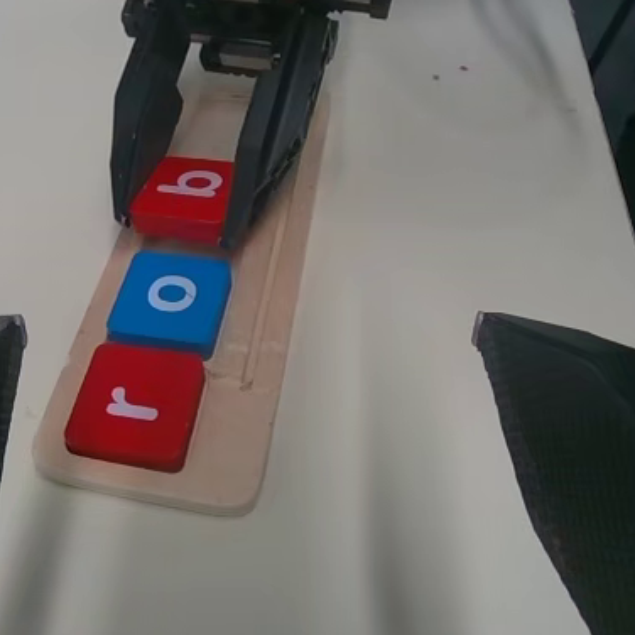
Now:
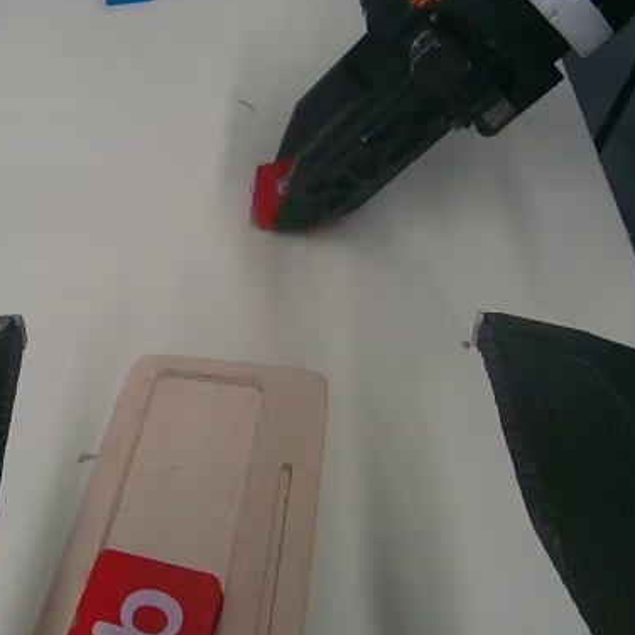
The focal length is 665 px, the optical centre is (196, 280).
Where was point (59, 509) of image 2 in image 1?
[124, 250]
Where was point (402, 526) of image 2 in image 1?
[412, 267]
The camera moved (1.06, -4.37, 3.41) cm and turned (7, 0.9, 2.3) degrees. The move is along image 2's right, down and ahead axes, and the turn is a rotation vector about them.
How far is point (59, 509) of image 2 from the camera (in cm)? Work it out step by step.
In image 1: (124, 250)
Lens distortion: small
With the camera's turn undone = (124, 250) rotated by (-7, -0.9, -2.3) degrees = (114, 335)
Parallax in y = 335 - 509 = -174 px
Pixels from centre = 335 - 280 = 55 px
Depth = (focal length × move down - pixels from centre × move ahead) / parallax = (665 × (-4.37) - 55 × 3.41) / (-174) = (-2906.05 - 187.55) / (-174) = -3093.6 / (-174) = 17.8 cm
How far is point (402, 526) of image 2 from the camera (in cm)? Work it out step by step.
In image 1: (412, 267)
Lens distortion: small
With the camera's turn undone = (412, 267) rotated by (-7, -0.9, -2.3) degrees = (402, 340)
Parallax in y = 340 - 526 = -186 px
Pixels from centre = 340 - 280 = 60 px
Depth = (focal length × move down - pixels from centre × move ahead) / parallax = (665 × (-4.37) - 60 × 3.41) / (-186) = (-2906.05 - 204.6) / (-186) = -3110.65 / (-186) = 16.7 cm
